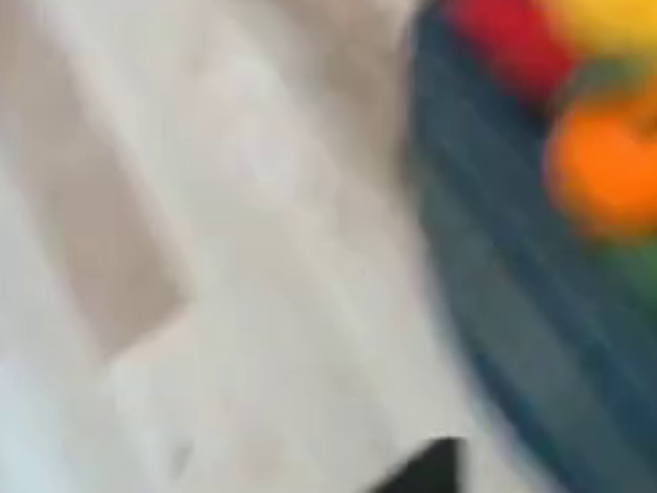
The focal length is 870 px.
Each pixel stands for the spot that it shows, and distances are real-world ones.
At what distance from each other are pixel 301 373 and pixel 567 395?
0.101m

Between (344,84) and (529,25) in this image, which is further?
(344,84)

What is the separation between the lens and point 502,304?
0.300 metres

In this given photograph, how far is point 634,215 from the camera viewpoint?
0.221m

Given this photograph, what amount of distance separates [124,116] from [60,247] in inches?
2.35

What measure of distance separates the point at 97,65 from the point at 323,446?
182mm

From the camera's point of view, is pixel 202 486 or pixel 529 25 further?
pixel 202 486

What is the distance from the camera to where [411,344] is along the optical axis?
12.37 inches

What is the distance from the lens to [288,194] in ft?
1.123

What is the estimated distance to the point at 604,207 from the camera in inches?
8.79

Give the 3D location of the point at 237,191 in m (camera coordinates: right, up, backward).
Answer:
(-0.033, 0.020, -0.352)

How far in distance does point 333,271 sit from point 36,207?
136mm

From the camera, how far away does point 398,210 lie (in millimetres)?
323

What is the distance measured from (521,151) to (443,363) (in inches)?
3.16

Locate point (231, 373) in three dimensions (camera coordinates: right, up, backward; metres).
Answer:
(-0.035, -0.049, -0.343)

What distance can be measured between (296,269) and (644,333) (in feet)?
0.435

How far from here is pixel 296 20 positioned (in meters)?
0.349

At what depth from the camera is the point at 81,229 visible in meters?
0.379

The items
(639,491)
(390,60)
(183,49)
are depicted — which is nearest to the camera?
(639,491)

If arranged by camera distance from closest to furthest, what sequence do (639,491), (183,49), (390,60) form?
1. (639,491)
2. (390,60)
3. (183,49)

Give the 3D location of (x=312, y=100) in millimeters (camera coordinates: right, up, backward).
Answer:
(-4, 55, -343)

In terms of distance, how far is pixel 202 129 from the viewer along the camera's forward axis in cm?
36.1
